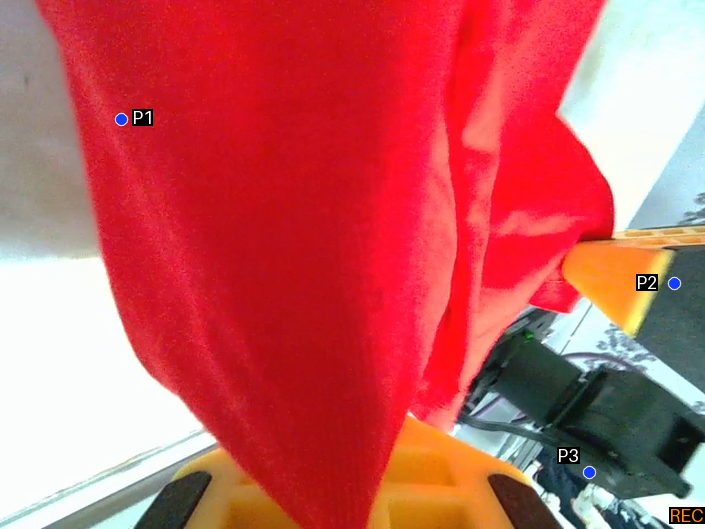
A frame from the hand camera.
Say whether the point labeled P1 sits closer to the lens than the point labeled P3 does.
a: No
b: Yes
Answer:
b
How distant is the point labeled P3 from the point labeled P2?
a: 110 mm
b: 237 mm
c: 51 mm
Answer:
b
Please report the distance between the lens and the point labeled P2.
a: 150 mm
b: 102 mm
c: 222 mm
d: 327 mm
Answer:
a
